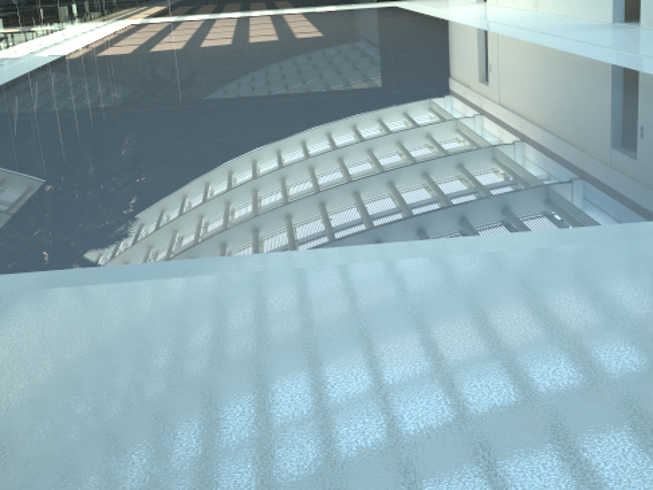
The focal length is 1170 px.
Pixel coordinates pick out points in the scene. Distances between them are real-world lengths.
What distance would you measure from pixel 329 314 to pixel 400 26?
78.1 feet

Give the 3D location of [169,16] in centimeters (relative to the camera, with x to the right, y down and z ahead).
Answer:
(-527, -755, 4187)

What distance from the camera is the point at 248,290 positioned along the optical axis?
5609 mm

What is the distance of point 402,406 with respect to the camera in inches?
155

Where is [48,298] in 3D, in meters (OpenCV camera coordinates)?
(-1.33, 0.27, 5.73)

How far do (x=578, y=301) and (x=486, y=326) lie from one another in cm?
52

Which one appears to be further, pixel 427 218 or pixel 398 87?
pixel 398 87

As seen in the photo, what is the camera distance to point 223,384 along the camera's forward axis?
431cm

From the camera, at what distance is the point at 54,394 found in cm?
435

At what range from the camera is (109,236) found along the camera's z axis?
727 centimetres

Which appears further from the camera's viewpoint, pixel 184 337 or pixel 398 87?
pixel 398 87

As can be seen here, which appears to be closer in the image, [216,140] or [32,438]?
[32,438]

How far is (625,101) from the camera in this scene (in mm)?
11973

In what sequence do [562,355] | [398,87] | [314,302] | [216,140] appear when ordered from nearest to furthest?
[562,355] → [314,302] → [216,140] → [398,87]

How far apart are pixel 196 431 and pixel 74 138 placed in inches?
337

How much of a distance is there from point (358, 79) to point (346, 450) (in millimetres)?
12778

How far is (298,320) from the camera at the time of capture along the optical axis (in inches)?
199

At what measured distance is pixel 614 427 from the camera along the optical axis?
142 inches

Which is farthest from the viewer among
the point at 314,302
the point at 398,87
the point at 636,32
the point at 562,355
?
the point at 636,32

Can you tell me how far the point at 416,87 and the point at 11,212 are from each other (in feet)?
23.8

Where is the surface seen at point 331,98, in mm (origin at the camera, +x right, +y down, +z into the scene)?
(73, -1651, 14036)

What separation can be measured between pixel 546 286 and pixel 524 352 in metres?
0.94

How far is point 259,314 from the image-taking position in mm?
5185
